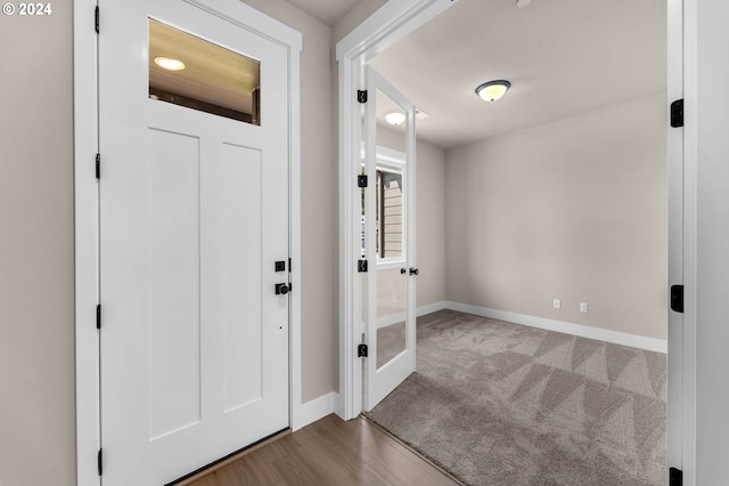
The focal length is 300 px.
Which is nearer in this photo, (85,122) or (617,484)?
(85,122)

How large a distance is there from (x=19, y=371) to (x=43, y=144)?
0.90 m

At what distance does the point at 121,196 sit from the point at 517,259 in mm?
4586

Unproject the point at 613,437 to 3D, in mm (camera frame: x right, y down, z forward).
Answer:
(1566, 1222, 1908)

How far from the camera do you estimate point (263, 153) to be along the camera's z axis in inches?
72.1

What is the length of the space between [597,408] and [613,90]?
312 cm

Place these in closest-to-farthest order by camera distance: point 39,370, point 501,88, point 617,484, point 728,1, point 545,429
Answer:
point 728,1
point 39,370
point 617,484
point 545,429
point 501,88

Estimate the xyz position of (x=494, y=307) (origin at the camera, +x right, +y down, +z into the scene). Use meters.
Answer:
(2.03, 1.00, 4.73)

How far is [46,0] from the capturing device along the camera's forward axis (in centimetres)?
124

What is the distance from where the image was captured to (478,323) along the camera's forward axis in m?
4.45

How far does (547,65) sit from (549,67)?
52mm

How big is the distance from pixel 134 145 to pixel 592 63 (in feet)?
11.5

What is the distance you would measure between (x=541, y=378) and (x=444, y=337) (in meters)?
1.25

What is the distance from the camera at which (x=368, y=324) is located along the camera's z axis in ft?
7.19

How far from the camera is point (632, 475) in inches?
62.9

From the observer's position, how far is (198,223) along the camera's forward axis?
5.25 ft

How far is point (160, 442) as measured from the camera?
1.48 meters

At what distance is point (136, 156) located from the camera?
1.41m

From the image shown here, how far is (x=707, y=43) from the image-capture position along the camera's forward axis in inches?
37.6

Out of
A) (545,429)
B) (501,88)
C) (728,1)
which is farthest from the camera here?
(501,88)

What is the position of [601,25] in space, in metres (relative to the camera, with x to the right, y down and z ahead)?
(1.70, -1.56, 2.18)

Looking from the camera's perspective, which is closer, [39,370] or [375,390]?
[39,370]

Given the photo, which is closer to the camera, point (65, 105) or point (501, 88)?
point (65, 105)
